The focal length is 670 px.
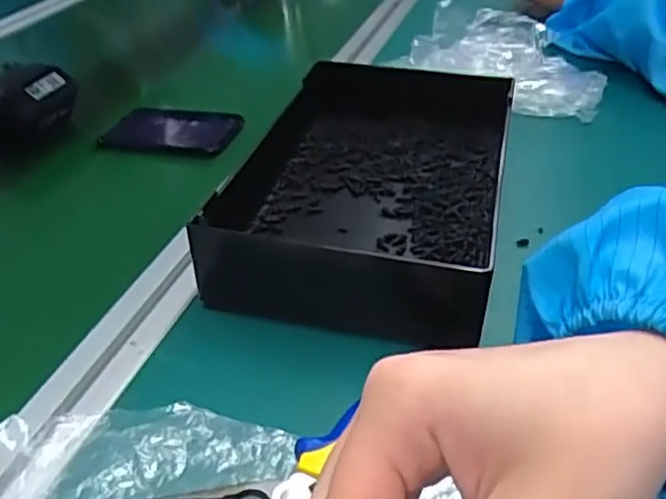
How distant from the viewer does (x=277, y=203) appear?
1.527 ft

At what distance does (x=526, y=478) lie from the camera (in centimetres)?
15.8

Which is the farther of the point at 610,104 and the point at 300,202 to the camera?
the point at 610,104

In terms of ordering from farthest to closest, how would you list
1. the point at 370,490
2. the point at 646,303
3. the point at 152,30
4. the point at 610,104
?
the point at 152,30
the point at 610,104
the point at 646,303
the point at 370,490

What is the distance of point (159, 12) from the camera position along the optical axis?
58.36 inches

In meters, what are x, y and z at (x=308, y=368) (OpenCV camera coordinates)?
(-0.013, 0.064, 0.363)

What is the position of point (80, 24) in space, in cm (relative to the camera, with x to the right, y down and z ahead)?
(-54.4, -48.5, 145.6)

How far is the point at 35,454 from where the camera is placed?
0.302 m

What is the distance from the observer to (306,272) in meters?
0.352

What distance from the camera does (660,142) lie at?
1.949 ft

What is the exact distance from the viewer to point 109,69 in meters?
1.546

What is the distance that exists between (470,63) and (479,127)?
0.556ft

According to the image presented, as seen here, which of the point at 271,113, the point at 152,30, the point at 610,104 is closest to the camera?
the point at 610,104

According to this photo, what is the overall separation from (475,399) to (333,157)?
372 millimetres

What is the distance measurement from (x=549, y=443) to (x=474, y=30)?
637mm

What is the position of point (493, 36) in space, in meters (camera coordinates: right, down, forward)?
(0.171, -0.227, 0.718)

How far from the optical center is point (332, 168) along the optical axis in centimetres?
50.6

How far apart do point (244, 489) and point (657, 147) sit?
1.620ft

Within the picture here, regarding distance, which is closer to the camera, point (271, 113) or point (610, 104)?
point (610, 104)

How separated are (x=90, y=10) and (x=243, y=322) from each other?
1273 millimetres

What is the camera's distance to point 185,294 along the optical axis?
384mm

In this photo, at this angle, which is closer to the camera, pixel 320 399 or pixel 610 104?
pixel 320 399

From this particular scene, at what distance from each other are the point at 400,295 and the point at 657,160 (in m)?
0.374
